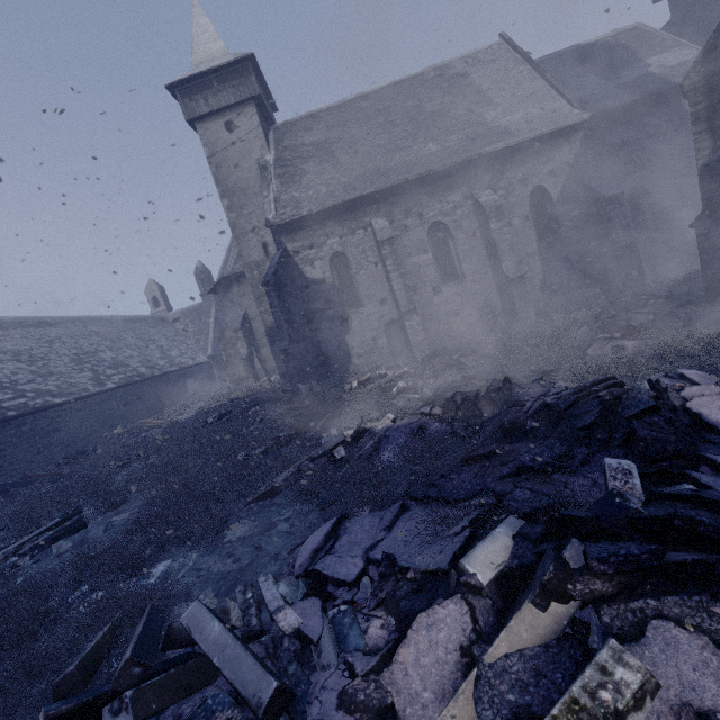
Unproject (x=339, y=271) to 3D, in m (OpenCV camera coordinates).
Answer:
(-0.91, -3.88, 15.80)

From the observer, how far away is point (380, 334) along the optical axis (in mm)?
15742

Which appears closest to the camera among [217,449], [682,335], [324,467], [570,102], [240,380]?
[324,467]

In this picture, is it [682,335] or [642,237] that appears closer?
[682,335]

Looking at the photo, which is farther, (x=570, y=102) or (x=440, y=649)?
(x=570, y=102)

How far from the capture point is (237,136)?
17391mm

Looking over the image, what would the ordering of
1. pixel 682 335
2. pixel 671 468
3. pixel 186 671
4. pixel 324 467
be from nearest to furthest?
pixel 186 671 < pixel 671 468 < pixel 324 467 < pixel 682 335

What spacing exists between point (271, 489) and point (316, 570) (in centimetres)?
260

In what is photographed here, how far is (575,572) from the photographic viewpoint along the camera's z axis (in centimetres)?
203

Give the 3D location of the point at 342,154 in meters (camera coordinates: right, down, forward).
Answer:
(-0.79, -9.35, 16.39)

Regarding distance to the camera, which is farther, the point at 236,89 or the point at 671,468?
the point at 236,89

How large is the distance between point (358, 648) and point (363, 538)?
1158mm

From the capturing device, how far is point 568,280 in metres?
15.1

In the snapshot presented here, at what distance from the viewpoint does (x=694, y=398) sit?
3.48m

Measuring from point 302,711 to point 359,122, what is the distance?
20.3 metres

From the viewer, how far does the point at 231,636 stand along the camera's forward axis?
271cm

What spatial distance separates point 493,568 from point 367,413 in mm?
5259

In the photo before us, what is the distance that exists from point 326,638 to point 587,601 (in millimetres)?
1931

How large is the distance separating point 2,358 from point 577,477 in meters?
25.5

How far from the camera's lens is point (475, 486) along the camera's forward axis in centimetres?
372

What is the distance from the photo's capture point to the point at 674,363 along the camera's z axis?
5504 mm

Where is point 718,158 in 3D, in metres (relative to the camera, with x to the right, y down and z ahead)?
(7.25, -4.08, 7.28)

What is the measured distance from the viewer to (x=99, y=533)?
6.68 m
